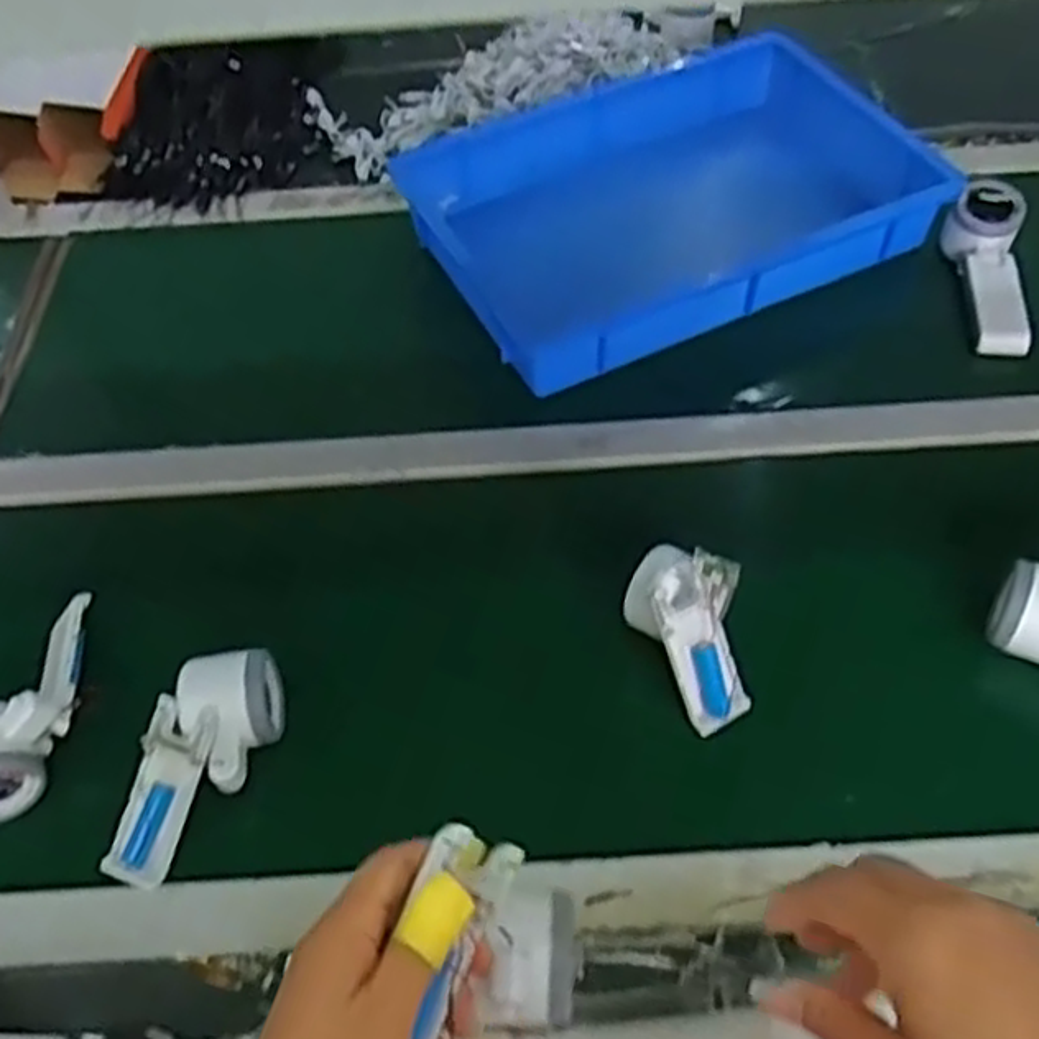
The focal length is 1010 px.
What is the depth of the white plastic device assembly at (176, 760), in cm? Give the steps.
Edge pixels: (270, 653), (100, 870)
Actual size: about 16.8 cm
Size in pixels = sqrt((270 - 100)^2 + (870 - 653)^2) = 276 px
Distance from the camera = focal length * actual size / size in pixels = 1010 * 16.8 / 276 = 61.5 cm
